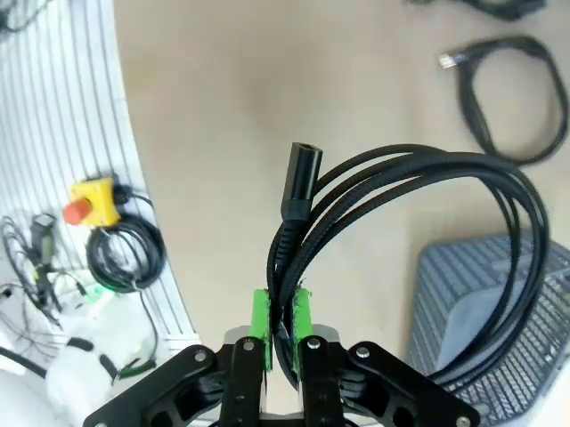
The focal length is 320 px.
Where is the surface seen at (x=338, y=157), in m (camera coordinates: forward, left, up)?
(0.329, -0.053, 0.066)

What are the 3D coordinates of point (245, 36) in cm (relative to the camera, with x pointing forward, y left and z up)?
(28.6, 4.2, 18.4)

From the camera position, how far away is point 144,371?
1.950 ft

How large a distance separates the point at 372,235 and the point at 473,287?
13.5cm

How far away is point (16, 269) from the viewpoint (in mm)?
557

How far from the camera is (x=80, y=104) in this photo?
1.410 feet

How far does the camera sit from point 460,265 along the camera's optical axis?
0.305m

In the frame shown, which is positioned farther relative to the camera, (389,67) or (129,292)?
(129,292)

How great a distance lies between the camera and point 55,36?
0.381 metres

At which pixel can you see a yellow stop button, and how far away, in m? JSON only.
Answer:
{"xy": [93, 200], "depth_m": 0.443}

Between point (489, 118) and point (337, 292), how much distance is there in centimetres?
27.9

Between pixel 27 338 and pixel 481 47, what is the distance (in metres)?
1.106

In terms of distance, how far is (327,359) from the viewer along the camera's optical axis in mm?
93

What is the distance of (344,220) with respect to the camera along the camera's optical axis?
133 millimetres

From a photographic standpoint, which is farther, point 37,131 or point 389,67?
point 37,131

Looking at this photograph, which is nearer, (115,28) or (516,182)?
(516,182)

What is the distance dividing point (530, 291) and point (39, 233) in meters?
0.705

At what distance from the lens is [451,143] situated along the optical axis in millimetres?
318
